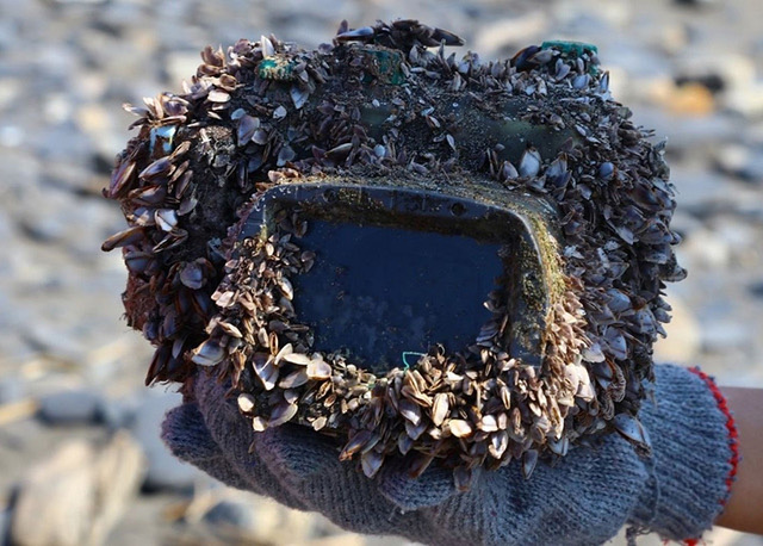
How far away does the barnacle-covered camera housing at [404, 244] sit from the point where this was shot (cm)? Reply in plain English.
The estimated depth of the barnacle-covered camera housing at [404, 244] from the camera is 45.6 cm.
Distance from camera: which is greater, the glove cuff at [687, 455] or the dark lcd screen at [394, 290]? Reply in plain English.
Of the glove cuff at [687, 455] and the dark lcd screen at [394, 290], the one with the larger depth is the glove cuff.
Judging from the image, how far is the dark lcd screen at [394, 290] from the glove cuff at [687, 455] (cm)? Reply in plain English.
The actual distance between the dark lcd screen at [394, 290] and the glove cuff at [687, 455] is close to 14.7 cm.
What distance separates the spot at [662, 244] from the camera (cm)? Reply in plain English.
The distance between the lens and the spot at [662, 244] is 47.5 cm.
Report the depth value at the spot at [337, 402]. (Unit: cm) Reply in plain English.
The estimated depth of the spot at [337, 402] from the camera is 45.1 cm.
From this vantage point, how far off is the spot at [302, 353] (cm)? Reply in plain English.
The distance between the lens and the spot at [302, 353] is 45.6 cm.
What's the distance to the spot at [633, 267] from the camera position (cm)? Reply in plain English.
The camera sees the spot at [633, 267] at a depth of 47.5 cm.
